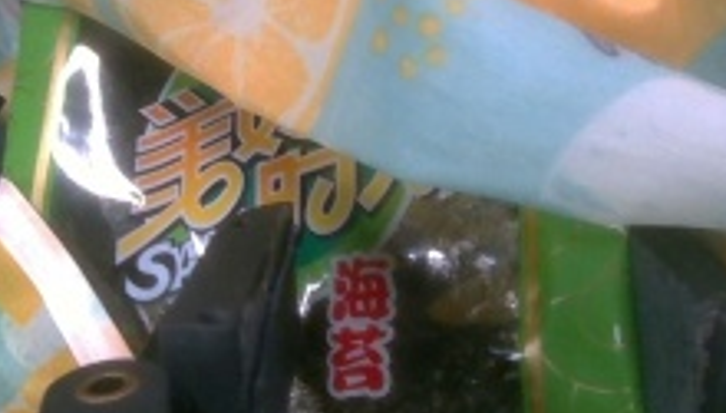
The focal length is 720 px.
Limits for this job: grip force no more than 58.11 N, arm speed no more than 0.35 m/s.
From the camera's point of view, is the spot at pixel (169, 289) more than 24 cm away?
No.

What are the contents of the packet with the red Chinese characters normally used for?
They are seaweed, which is normally eaten as food.

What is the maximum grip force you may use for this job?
58.11 N

Give me the range from the camera to the green seaweed snack packet at (407, 361). Use a full sentence.
From where the picture was taken, the green seaweed snack packet at (407, 361) is about 11.1 cm away.

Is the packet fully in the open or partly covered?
Partly covered

need distance the green seaweed snack packet at (407, 361) to the spot at pixel (143, 100)
Use a full sentence.
Between the green seaweed snack packet at (407, 361) and the spot at pixel (143, 100), the distance is 6.7 cm.

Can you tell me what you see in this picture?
A shiny green and dark packet of seaweed with Chinese writing is partly covered by light blue material with an orange-slice print, with some dark objects in front of it.

